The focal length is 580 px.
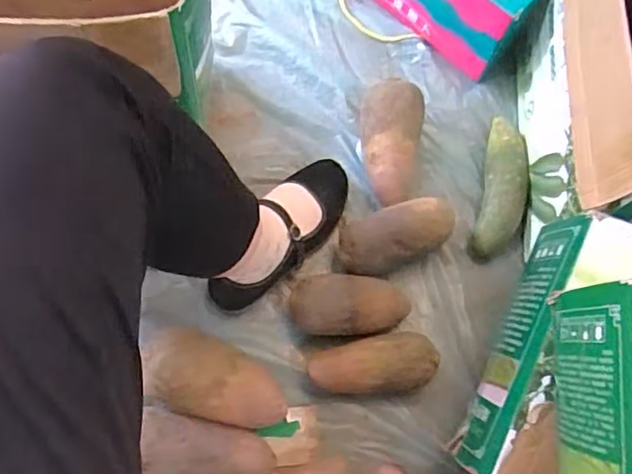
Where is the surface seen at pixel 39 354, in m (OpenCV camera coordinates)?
(-0.153, 0.065, 0.319)

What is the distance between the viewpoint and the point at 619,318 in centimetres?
40.3

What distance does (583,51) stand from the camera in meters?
0.67

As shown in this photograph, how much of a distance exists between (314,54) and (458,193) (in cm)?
29.9

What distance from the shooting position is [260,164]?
80.2 cm

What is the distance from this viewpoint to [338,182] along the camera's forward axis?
2.506 feet

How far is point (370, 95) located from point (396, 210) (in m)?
0.19

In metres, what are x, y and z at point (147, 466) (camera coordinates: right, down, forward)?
(-0.172, 0.234, 0.592)

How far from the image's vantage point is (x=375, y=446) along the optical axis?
69.2cm

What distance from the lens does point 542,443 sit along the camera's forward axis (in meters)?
0.51

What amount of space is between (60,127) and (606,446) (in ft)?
1.33

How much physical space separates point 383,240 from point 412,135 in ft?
0.52

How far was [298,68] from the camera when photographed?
2.790ft

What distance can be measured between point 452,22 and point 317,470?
62.5 centimetres

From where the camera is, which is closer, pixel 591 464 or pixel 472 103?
pixel 591 464

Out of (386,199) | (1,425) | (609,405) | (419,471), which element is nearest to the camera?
(1,425)

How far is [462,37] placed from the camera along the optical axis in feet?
2.74

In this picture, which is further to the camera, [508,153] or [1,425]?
[508,153]

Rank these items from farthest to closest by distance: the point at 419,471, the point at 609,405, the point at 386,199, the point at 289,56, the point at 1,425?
1. the point at 289,56
2. the point at 386,199
3. the point at 419,471
4. the point at 609,405
5. the point at 1,425

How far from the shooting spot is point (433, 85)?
2.858 feet

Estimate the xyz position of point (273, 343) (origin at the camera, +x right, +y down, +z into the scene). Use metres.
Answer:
(-0.053, 0.131, 0.717)

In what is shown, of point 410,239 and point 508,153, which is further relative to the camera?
point 508,153

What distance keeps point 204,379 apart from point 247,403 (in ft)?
0.18
